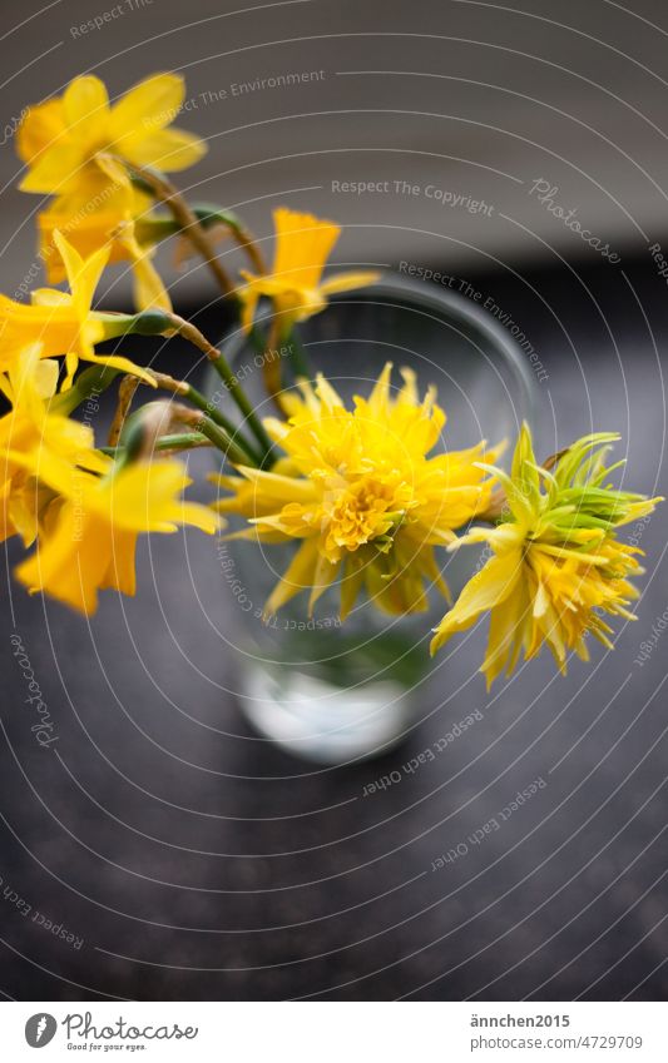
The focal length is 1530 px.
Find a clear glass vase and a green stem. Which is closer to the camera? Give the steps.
Clear glass vase: at (371, 646), depth: about 38.1 cm
Green stem: at (226, 378), depth: about 30.6 cm
Compare the depths: 30.6 < 38.1
Closer to the camera: green stem
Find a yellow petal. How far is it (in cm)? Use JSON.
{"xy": [480, 595], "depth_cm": 27.9}
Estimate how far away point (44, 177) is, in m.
0.313
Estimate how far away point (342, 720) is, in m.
0.410
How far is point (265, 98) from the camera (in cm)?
52.4
